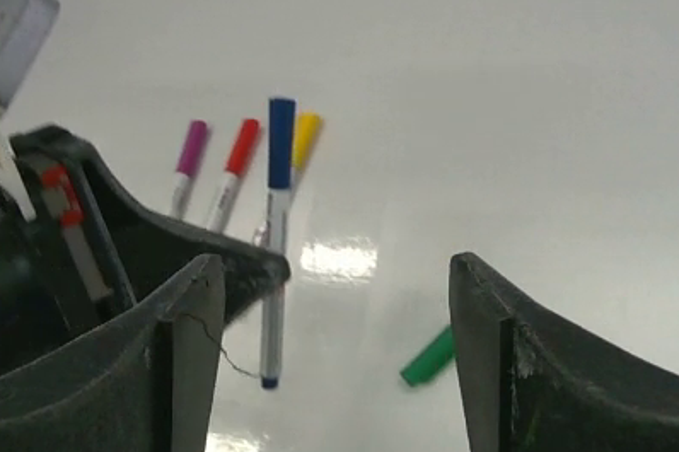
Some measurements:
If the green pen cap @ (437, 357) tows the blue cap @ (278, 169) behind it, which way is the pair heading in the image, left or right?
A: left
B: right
B: right
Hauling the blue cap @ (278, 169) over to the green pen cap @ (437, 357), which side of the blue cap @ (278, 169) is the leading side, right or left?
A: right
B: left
A: right
